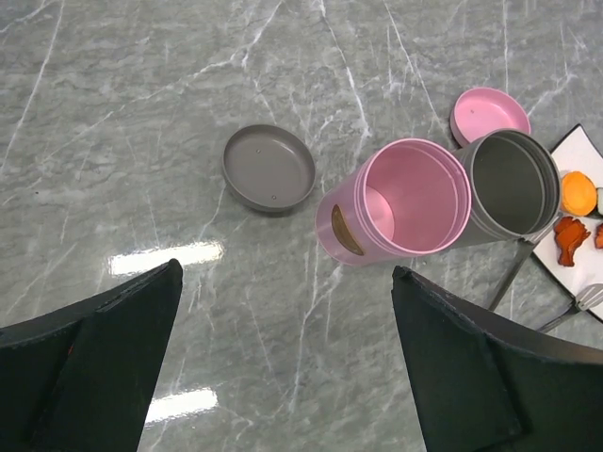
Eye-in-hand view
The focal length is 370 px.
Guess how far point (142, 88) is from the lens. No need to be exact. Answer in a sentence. The depth is 438 millimetres.
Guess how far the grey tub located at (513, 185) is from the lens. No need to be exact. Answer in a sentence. The depth is 400 millimetres.
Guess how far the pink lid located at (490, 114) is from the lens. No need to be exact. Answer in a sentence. The depth is 539 millimetres.
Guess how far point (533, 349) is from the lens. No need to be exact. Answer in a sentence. The depth is 69 millimetres.
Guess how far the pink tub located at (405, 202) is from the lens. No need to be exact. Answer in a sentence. The depth is 441 millimetres.
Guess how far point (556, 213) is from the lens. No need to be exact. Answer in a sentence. The depth is 354 millimetres.
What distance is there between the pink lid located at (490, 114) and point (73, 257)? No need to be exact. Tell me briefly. Looks like 579 millimetres.
